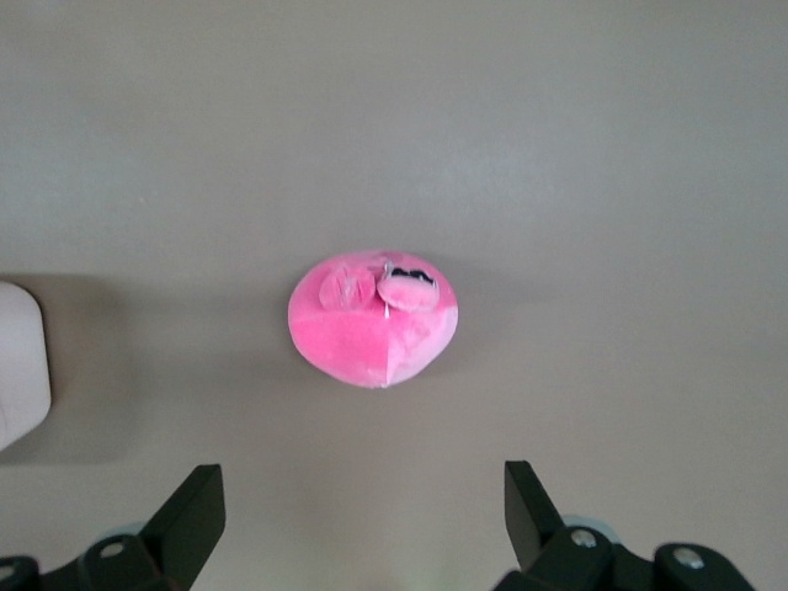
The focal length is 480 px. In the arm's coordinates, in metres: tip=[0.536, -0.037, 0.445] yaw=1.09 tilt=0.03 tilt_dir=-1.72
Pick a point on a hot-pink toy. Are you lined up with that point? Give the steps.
Hot-pink toy: pixel (373, 313)
Where the gripper would land: (392, 312)
Offset right in the image ≈ -0.020 m
Offset up in the image ≈ 0.000 m
Image right, in the arm's axes = (cos(yaw), sin(yaw)) = (cos(1.09), sin(1.09)) = (0.462, 0.887)
Image up, in the arm's axes = (-sin(yaw), cos(yaw)) = (-0.887, 0.462)
Move = offset right × image right + offset up × image up = -0.020 × (0.462, 0.887) + 0.000 × (-0.887, 0.462) = (-0.009, -0.018) m
Goal = tip + move = (0.536, -0.037) + (-0.009, -0.018) = (0.527, -0.055) m
Distance to move = √((-0.009)² + (-0.018)²) = 0.02012 m
Lined up (within 0.02 m)? 0.02012 ≥ 0.02, so no
